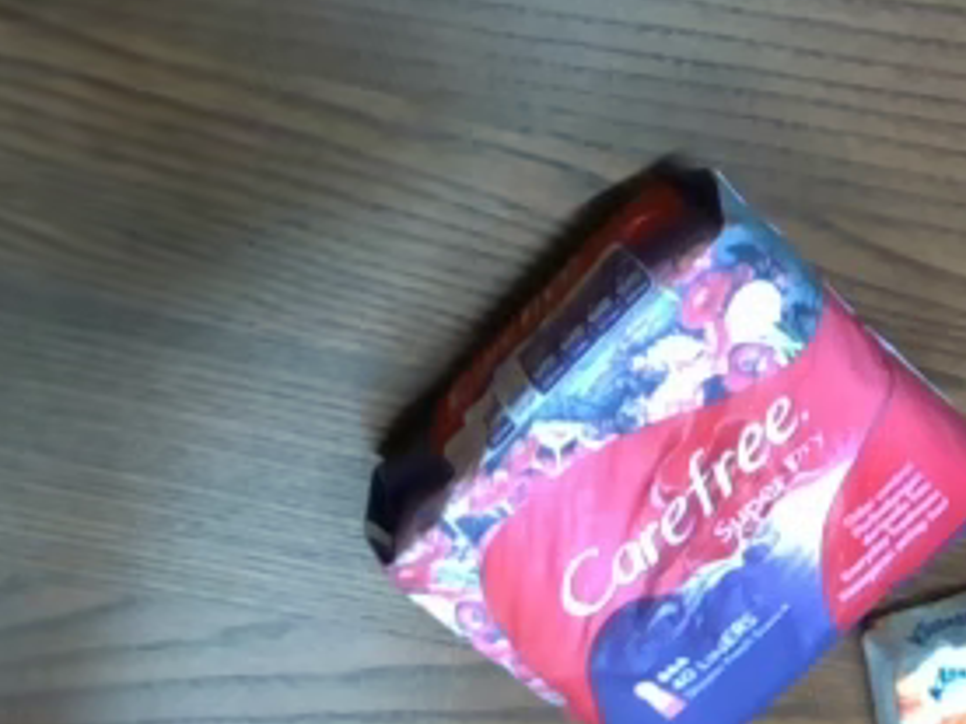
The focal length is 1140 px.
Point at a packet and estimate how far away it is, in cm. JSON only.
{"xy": [687, 466], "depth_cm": 27.0}
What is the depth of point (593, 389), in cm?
26.5
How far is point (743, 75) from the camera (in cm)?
30.6
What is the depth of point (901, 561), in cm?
28.9
